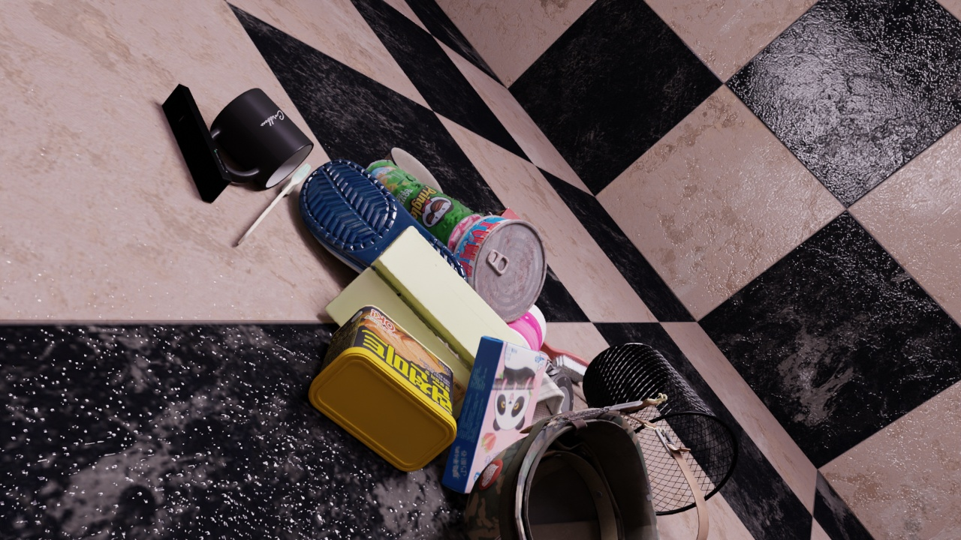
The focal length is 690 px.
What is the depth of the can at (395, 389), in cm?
65.6
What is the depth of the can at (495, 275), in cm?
86.2
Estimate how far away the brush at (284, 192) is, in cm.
77.4
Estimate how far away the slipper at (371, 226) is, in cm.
82.9
